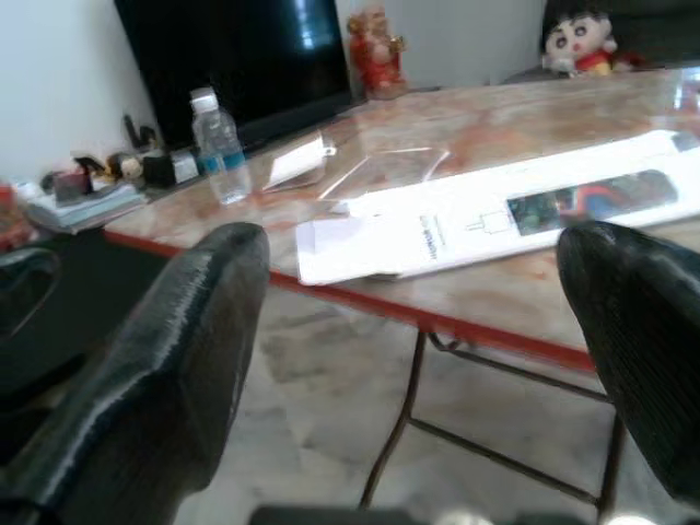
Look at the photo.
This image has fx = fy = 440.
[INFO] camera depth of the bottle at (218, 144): 21in.
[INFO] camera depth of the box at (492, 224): 12in.
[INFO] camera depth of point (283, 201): 21in.
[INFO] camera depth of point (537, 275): 11in.
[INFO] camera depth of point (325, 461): 41in.
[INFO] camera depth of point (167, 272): 3in.
